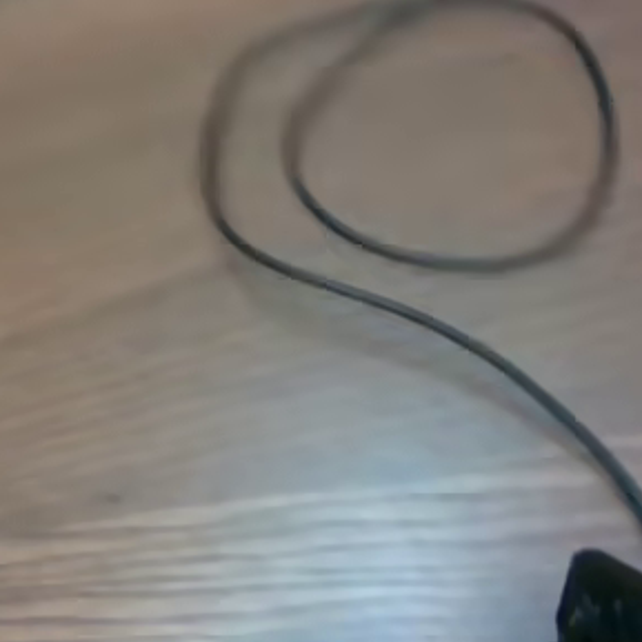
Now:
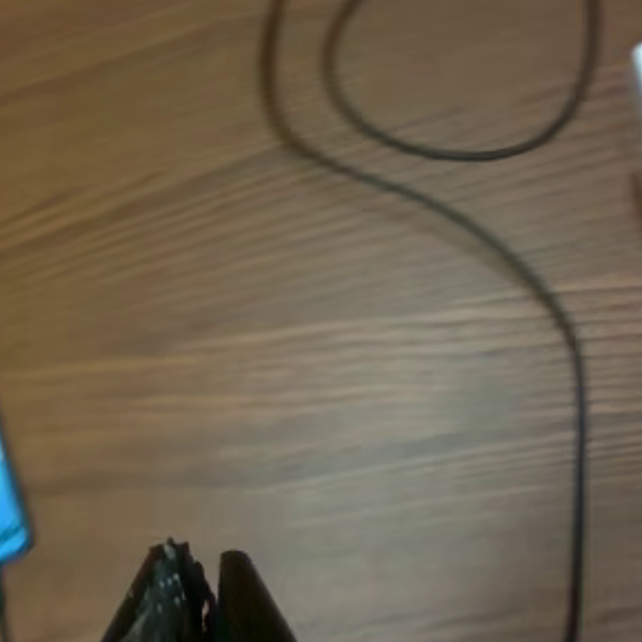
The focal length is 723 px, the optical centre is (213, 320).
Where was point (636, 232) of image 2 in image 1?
out of view
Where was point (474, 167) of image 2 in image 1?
[478, 283]
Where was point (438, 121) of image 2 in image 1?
[427, 227]
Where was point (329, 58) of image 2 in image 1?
[286, 157]
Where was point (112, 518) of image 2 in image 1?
out of view
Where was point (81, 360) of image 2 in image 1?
out of view
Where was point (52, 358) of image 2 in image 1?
out of view
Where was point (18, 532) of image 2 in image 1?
out of view
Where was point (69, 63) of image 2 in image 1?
out of view
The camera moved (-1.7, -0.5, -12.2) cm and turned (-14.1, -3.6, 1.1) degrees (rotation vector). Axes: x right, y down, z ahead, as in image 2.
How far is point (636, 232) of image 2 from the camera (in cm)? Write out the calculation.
In image 1: out of view, so can't triangulate
Depth ≈ 38.2 cm
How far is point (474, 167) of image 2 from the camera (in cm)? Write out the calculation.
In image 1: (478, 283)
Lens distortion: small
Corrected for the turn = (478, 283) rotated by (14.1, 3.6, -1.1) degrees = (542, 89)
Shift in y = 89 - 167 = -78 px
Pixels from centre = 89 - 320 = -231 px
Depth = (focal length × move down - pixels from centre × move ahead) / shift = (723 × (-0.5) - (-231) × (-12.2)) / (-78) = (-361.5 - 2818.2) / (-78) = -3179.7 / (-78) = 40.8 cm
